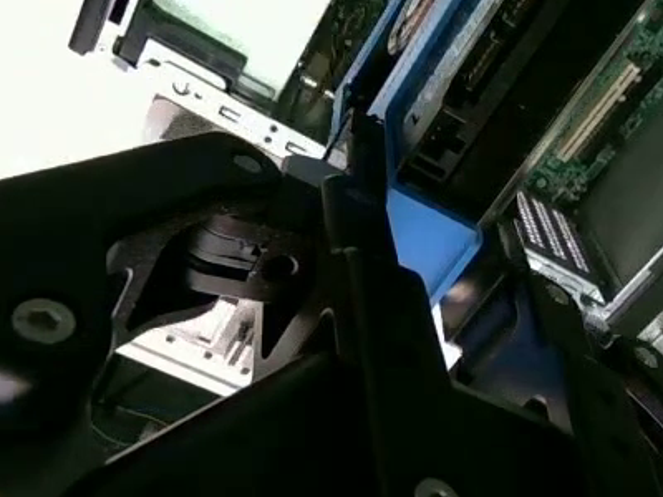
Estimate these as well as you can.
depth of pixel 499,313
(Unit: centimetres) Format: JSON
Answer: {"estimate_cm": 12.5}
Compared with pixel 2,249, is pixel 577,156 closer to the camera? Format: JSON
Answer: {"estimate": false}
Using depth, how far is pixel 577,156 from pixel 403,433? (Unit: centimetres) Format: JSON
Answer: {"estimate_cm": 46.8}
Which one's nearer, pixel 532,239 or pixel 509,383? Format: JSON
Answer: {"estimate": "pixel 509,383"}
